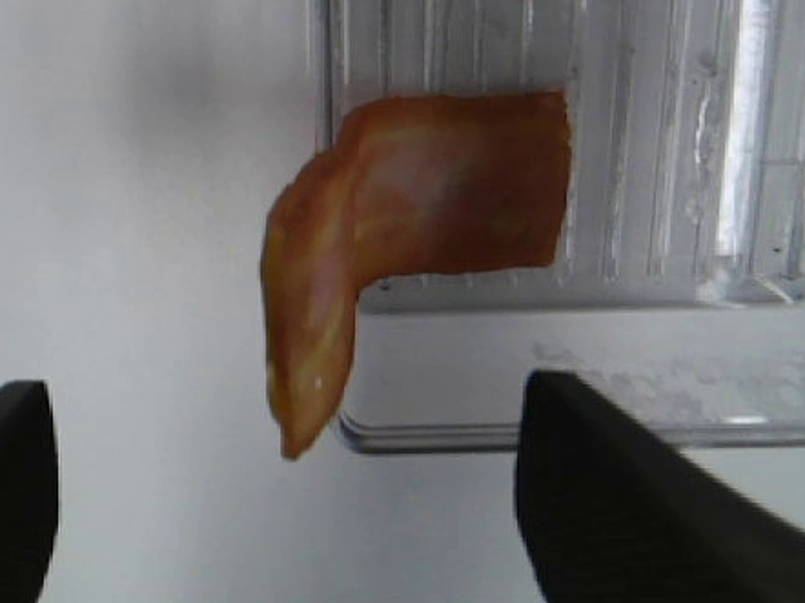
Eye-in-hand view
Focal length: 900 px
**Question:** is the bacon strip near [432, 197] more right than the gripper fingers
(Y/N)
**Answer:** Y

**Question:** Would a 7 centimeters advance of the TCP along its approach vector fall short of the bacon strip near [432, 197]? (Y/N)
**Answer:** Y

